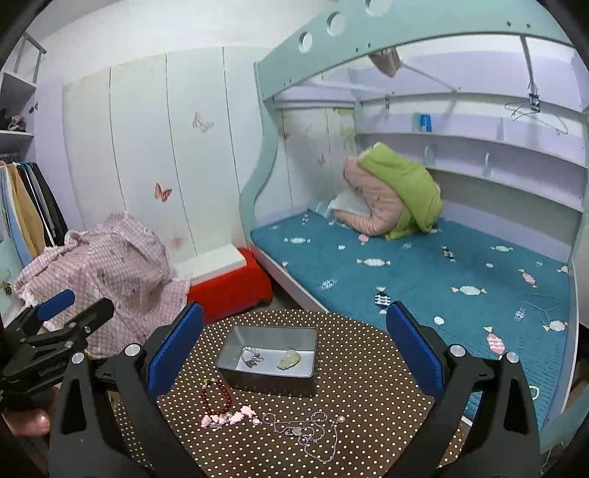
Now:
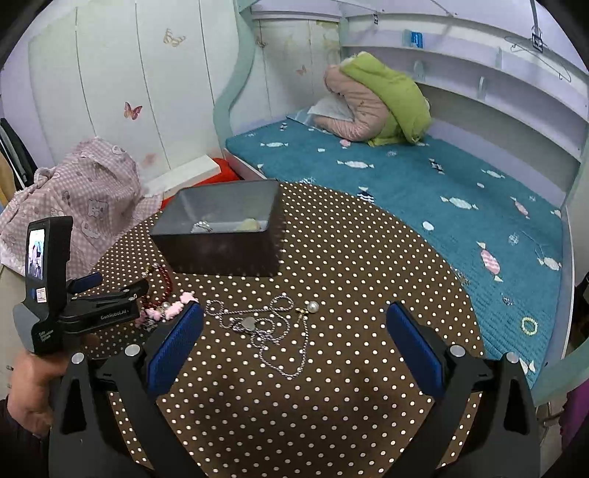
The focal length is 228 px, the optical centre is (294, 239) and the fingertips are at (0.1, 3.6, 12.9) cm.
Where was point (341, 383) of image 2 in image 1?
[358, 464]
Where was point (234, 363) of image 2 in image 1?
[286, 454]
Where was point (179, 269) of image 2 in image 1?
[235, 386]
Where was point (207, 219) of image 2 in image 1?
[255, 345]
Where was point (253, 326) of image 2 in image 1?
[300, 432]
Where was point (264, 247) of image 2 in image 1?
[308, 382]
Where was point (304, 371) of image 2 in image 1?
[334, 458]
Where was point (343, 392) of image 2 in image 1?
[360, 469]
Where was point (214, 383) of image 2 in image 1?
[270, 467]
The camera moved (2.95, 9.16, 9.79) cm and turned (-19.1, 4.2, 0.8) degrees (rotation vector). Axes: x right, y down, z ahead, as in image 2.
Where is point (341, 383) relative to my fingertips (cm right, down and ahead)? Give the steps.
Match in image 1: (358, 464)
Lens distortion: too large to triangulate
Depth ≈ 16.0 cm
Right of the camera ≈ 3.9 cm
Down from the camera ≈ 12.0 cm
From the fingertips = (right, down, depth) − fingertips = (3.9, 12.0, 16.0) − (0.1, 3.6, 12.9) = (3.8, 8.4, 3.1) cm
Would closing now pinch that exact spot? no
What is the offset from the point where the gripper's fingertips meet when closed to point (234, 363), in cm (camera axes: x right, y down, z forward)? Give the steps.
Match in image 1: (286, 454)
Lens distortion: too large to triangulate
Depth ≈ 18.1 cm
Right of the camera ≈ -5.4 cm
Down from the camera ≈ 11.3 cm
From the fingertips = (right, down, depth) − fingertips = (-5.4, 11.3, 18.1) − (0.1, 3.6, 12.9) = (-5.5, 7.7, 5.2) cm
Would closing now pinch that exact spot? no
